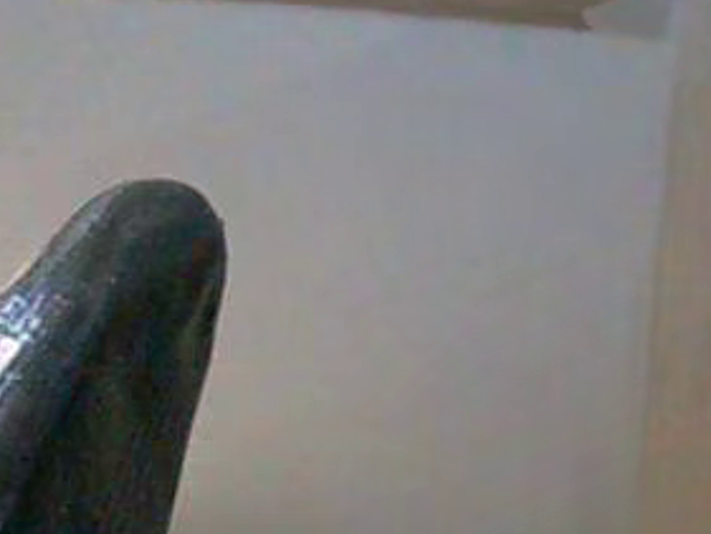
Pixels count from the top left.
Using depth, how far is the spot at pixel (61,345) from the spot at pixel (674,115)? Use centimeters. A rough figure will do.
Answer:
46 cm.
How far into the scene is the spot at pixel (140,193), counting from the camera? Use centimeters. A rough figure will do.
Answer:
9 cm.
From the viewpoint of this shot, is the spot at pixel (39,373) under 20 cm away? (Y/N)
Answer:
Y.
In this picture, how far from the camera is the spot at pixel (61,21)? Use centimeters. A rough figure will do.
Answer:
61 cm.
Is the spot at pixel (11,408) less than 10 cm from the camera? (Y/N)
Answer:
Y.
